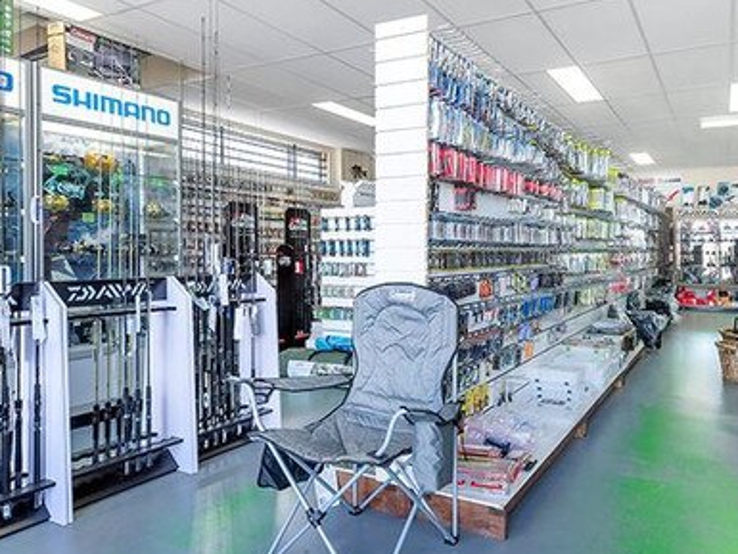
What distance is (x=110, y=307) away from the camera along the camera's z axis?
145 inches

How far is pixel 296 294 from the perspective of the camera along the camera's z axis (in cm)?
813

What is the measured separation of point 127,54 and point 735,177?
13.3m

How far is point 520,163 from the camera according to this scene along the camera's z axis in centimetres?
396

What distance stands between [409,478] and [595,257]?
13.9 feet

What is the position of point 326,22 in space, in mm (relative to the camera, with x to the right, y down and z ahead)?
(-328, -2089, 5060)

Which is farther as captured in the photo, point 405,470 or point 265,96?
point 265,96

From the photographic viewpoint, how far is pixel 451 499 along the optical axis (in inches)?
109

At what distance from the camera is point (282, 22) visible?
5107 millimetres

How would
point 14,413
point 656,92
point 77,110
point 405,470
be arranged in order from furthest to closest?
point 656,92, point 77,110, point 14,413, point 405,470

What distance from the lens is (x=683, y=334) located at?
8.93 m

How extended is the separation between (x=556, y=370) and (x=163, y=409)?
2.66 m

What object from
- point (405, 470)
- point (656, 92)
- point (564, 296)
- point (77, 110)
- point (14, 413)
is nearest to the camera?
point (405, 470)

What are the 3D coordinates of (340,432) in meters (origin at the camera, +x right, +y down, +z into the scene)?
(-0.12, 0.70, 2.76)

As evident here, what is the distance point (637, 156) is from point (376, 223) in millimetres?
9968

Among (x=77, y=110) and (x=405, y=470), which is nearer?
(x=405, y=470)

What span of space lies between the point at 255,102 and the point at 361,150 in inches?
135

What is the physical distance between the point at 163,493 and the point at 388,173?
208 cm

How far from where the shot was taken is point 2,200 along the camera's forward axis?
3.56 m

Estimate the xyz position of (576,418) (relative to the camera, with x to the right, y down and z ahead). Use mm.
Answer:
(1394, 952, 3942)

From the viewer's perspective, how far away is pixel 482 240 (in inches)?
138

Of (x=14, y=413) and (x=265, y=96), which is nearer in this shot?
(x=14, y=413)

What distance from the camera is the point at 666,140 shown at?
9.84 meters
